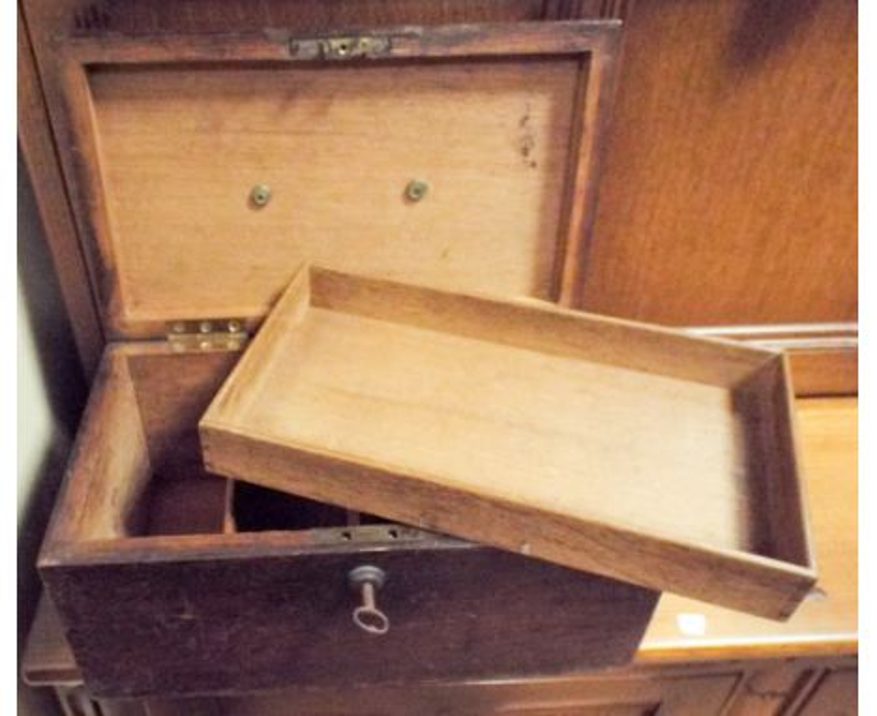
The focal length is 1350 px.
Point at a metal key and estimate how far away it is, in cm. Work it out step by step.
Location: (368, 595)
Opposite edges: (364, 565), (373, 632)
Span in pixels = √((373 - 364)² + (632 - 565)²) = 68 px
Real span ≈ 3.9 cm
Depth = focal length · real span / span in pixels = 1350 · 3.9 / 68 = 77.4 cm
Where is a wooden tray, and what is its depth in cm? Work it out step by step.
Location: (527, 432)
Opposite edges: (235, 370), (797, 499)
Span in pixels = √((797 - 235)² + (499 - 370)²) = 577 px
Real span ≈ 36.1 cm
Depth = focal length · real span / span in pixels = 1350 · 36.1 / 577 = 84.5 cm
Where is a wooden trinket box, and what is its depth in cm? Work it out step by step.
Location: (208, 280)
Opposite edges: (282, 32), (388, 679)
Span in pixels = √((388 - 282)² + (679 - 32)²) = 656 px
Real span ≈ 41.4 cm
Depth = focal length · real span / span in pixels = 1350 · 41.4 / 656 = 85.2 cm
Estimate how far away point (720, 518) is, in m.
0.799
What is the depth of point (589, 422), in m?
0.860
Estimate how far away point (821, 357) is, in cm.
101.3
